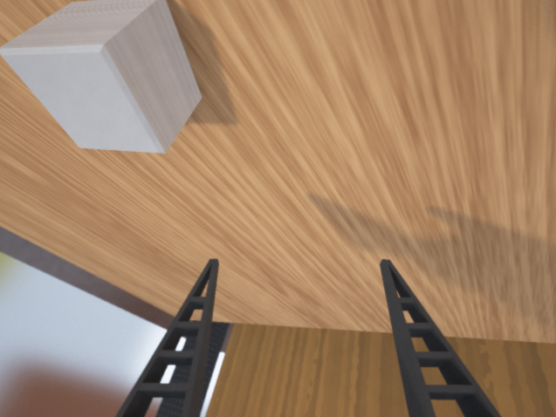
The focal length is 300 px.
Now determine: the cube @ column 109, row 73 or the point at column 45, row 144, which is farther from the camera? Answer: the point at column 45, row 144
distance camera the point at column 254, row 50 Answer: 120 millimeters
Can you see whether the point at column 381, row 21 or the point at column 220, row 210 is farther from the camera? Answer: the point at column 220, row 210
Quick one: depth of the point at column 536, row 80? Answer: 105 millimeters
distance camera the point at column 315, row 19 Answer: 106 millimeters
